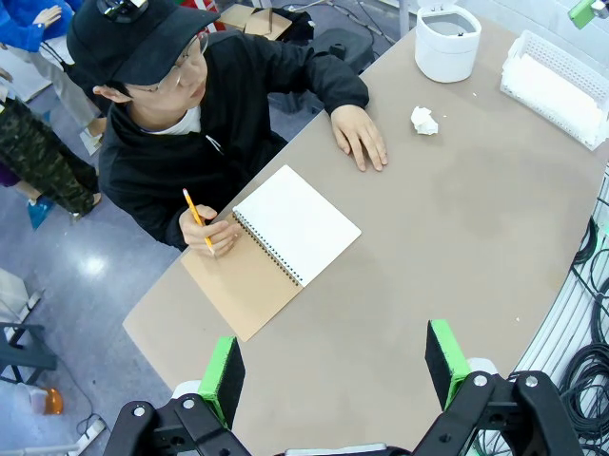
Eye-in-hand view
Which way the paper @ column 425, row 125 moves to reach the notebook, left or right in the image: left.
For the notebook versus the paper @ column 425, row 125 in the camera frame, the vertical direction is down.
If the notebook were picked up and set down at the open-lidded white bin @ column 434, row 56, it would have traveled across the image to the right.
